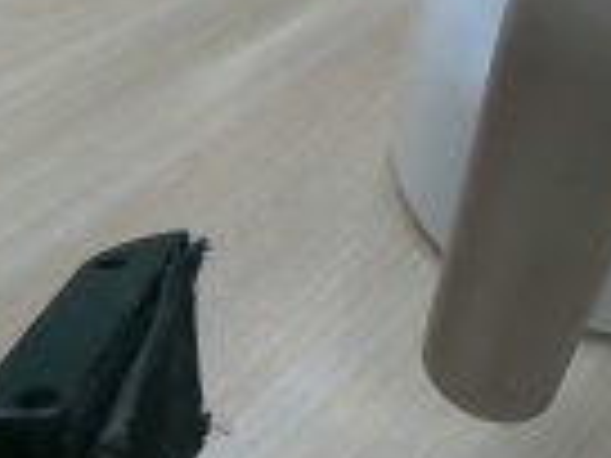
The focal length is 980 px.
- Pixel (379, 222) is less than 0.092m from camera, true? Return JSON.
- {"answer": false}
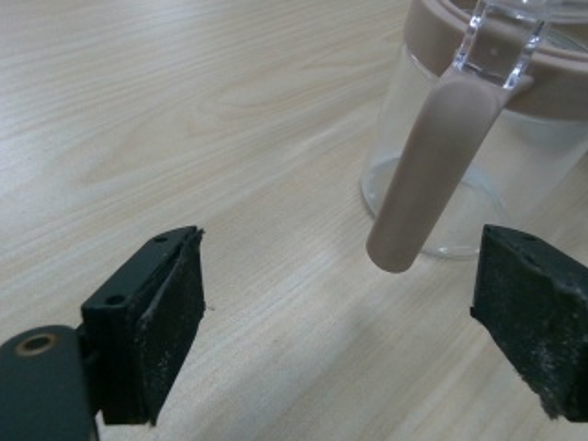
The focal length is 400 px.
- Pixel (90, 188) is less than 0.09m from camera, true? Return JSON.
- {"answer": false}
